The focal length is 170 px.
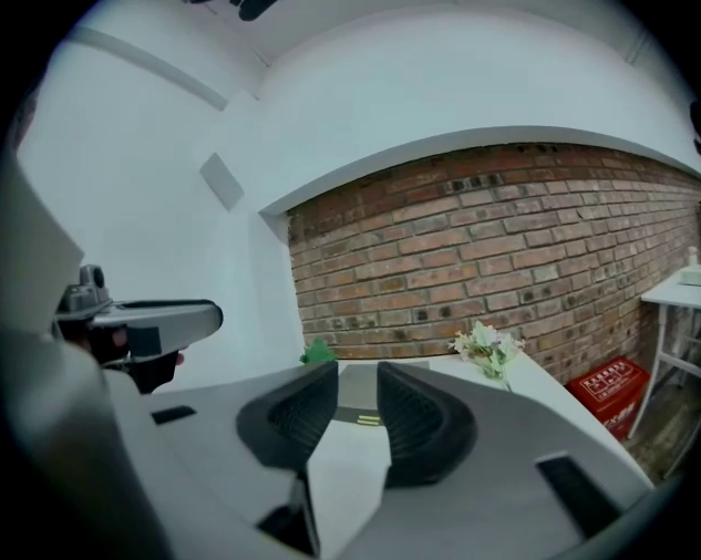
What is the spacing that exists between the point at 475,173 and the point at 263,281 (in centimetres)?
88.5

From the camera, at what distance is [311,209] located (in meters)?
0.708

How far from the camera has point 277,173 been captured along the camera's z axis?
0.593m

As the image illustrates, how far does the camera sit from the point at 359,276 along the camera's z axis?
0.615 metres

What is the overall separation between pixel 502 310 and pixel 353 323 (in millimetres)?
520

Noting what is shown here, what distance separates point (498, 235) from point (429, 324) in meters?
0.381

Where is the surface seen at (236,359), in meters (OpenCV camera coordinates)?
(-0.407, 0.280, 0.501)

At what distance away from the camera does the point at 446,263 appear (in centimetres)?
49.5

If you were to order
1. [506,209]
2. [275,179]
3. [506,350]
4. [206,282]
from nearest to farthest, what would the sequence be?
1. [506,350]
2. [506,209]
3. [206,282]
4. [275,179]

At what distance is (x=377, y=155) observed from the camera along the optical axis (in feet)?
1.473

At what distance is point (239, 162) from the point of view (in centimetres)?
56.8

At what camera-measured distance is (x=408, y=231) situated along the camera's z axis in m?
0.546

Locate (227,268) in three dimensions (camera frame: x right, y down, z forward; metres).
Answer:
(-0.516, -0.049, 0.618)

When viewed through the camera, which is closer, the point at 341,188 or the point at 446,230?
the point at 446,230

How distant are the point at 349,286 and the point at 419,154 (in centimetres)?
53.0

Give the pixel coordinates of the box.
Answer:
(360, 403)

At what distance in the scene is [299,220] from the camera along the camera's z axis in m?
0.735
